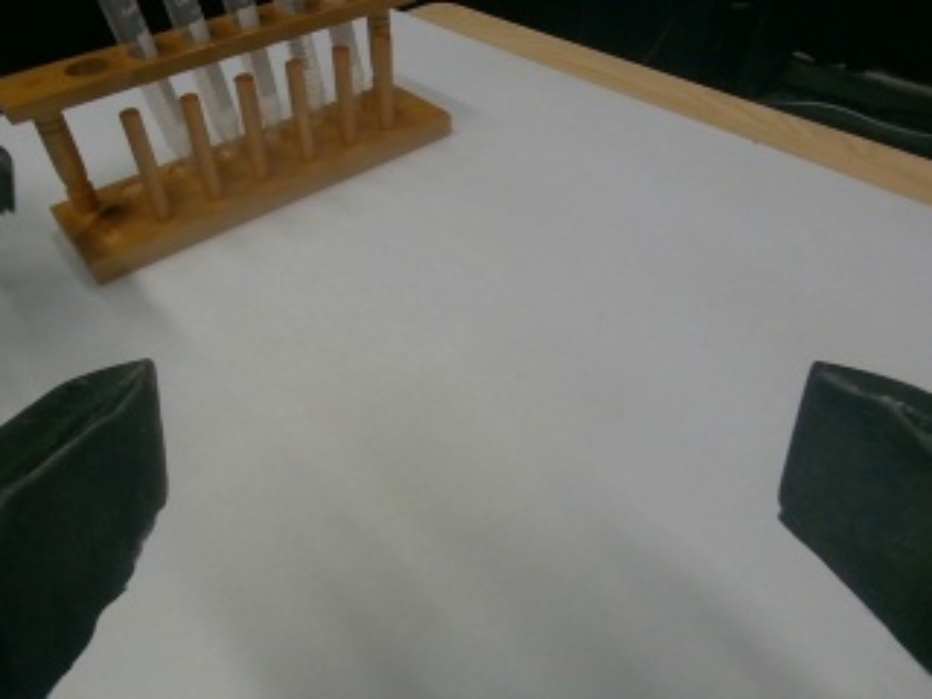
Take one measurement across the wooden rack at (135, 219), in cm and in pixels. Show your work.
Physical size ≈ 20.7 cm
Edge pixels: (60, 177), (390, 39)
Size in pixels = √((390 − 60)² + (177 − 39)²) = 358 px
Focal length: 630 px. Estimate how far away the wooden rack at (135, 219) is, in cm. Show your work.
Depth = focal length × physical size / size in pixels = 630 × 20.7 / 358 = 36.4 cm
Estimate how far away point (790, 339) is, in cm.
28.0
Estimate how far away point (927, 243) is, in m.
0.324
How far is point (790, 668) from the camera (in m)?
0.186
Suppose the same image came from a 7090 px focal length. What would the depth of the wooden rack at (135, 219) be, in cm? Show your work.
Depth = focal length × physical size / size in pixels = 7090 × 20.7 / 358 = 410.0 cm
